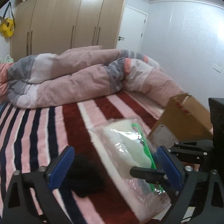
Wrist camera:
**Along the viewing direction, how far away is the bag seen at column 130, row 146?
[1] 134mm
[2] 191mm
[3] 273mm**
1

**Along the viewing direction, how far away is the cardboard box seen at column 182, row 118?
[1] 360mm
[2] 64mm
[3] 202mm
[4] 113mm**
3

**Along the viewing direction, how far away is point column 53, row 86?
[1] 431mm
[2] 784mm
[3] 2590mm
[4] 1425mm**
1

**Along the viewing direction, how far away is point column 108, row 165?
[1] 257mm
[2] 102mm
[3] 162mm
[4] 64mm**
1

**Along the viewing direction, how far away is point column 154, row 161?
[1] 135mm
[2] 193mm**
1

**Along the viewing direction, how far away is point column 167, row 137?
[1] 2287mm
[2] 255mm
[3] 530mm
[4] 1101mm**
2

